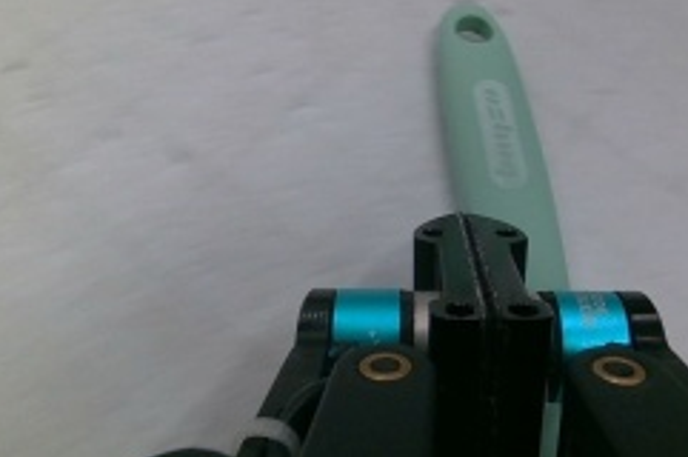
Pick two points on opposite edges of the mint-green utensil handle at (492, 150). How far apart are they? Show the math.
Physical size ≈ 1.9 cm
Edge pixels: (446, 160), (538, 141)
Size in the image = sqrt((538 - 446)^2 + (160 - 141)^2) = 94 px
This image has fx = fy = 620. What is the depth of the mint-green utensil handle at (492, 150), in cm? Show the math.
Depth = focal length * physical size / size in the image = 620 * 1.9 / 94 = 12.5 cm
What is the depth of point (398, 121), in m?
0.127
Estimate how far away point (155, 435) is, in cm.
9.8
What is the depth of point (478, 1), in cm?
14.3
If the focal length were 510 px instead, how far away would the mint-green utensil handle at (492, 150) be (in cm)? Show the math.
Depth = focal length * physical size / size in the image = 510 * 1.9 / 94 = 10.3 cm
